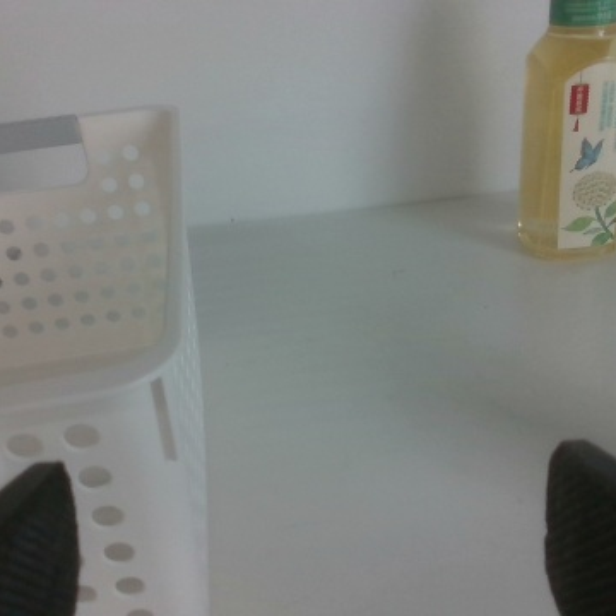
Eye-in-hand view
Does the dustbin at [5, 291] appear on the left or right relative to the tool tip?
Left
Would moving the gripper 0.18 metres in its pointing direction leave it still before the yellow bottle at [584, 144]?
Yep
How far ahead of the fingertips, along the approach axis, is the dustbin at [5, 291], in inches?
13.0 inches
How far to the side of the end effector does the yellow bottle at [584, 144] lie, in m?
Right 0.169 metres
